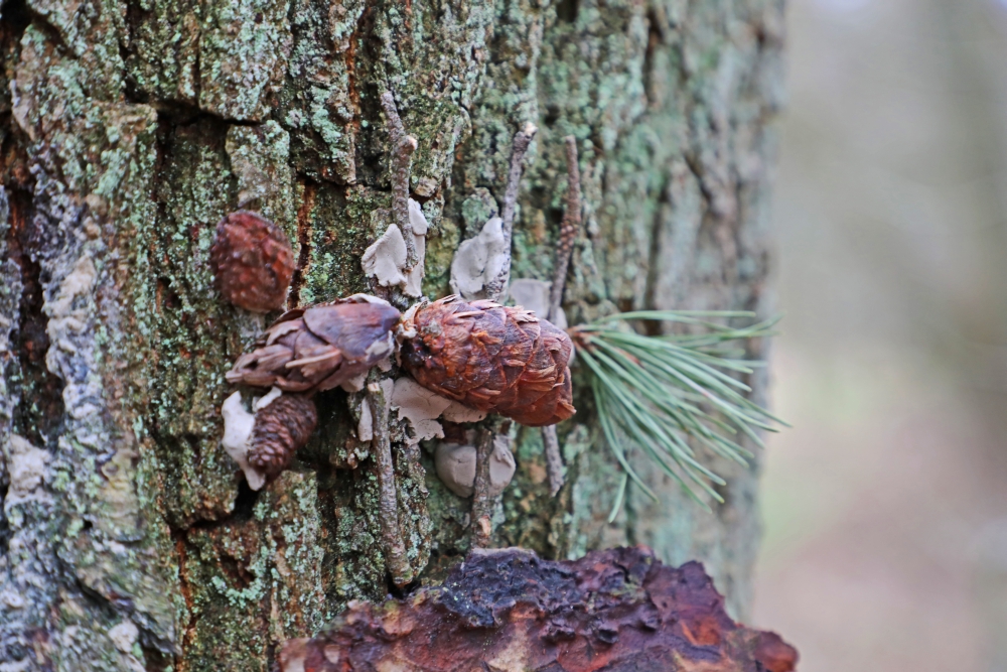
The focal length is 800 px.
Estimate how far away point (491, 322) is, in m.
0.202
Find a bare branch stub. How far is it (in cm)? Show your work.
Pixel: (388, 488)
Opposite edges: (374, 383), (400, 584)
Size in the image = √((400 − 374)² + (584 − 383)²) = 203 px
Physical size ≈ 5.2 cm
Distance from the camera = focal length × physical size / size in the image = 800 × 5.2 / 203 = 20.5 cm
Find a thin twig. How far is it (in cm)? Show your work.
Pixel: (496, 295)
Opposite edges: (475, 546), (530, 123)
Size in the image = √((530 − 475)² + (546 − 123)²) = 427 px
Physical size ≈ 12.3 cm
Distance from the camera = focal length × physical size / size in the image = 800 × 12.3 / 427 = 23.0 cm
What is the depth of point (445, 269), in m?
0.231
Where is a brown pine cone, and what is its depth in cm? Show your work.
Pixel: (490, 359)
Opposite edges: (404, 326), (571, 391)
Size in the image = √((571 − 404)² + (391 − 326)²) = 179 px
Physical size ≈ 4.6 cm
Distance from the camera = focal length × physical size / size in the image = 800 × 4.6 / 179 = 20.6 cm
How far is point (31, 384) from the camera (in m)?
0.204
